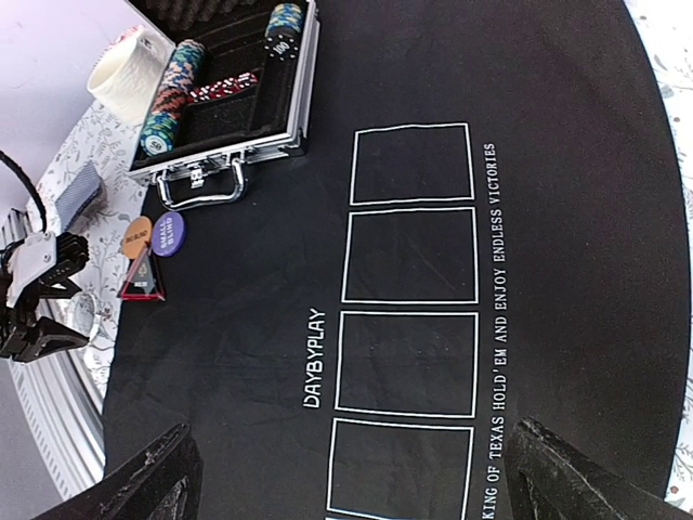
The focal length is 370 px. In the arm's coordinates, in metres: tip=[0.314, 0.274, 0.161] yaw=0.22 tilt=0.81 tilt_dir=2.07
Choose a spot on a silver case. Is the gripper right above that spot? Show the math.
Silver case: at (230, 159)
Spot straight below the gripper: (417, 406)
Offset right in the image: about -0.142 m
Offset up in the image: about 0.202 m
Image right, in the arm's axes = (cos(yaw), sin(yaw)) = (cos(0.22), sin(0.22)) = (0.976, 0.218)
Image up, in the arm's axes = (-sin(yaw), cos(yaw)) = (-0.218, 0.976)
Move = offset right * image right + offset up * image up = -0.142 * (0.976, 0.218) + 0.202 * (-0.218, 0.976) = (-0.183, 0.166) m
Goal = tip + move = (0.314, 0.274) + (-0.183, 0.166) = (0.131, 0.440) m
Distance to move = sqrt((-0.183)^2 + 0.166^2) = 0.247 m
Lined up (within 0.02 m)? 0.247 >= 0.02, so no
